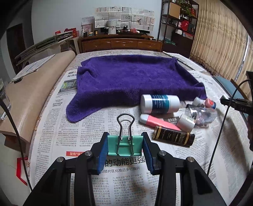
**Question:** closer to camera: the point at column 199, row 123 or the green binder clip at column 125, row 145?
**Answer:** The green binder clip at column 125, row 145.

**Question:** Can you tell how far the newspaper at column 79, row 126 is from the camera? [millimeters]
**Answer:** Roughly 162 millimeters.

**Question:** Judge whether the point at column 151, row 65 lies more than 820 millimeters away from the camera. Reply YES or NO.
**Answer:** NO.

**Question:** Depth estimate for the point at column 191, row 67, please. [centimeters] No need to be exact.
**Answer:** Roughly 40 centimeters.

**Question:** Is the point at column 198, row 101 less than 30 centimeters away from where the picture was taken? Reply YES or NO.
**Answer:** YES.

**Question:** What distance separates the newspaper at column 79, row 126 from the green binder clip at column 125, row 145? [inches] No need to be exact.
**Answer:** Roughly 4 inches.

